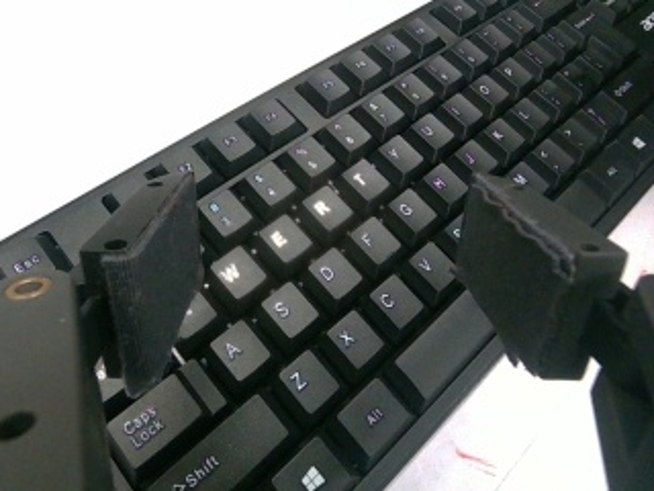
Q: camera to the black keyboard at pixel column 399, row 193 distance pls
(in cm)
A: Estimated at 16.4 cm.
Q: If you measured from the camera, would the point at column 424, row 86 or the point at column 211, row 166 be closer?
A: The nearer one is the point at column 211, row 166.
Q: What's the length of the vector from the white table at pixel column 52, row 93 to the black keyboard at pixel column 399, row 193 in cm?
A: About 14.7 cm, straight-line.
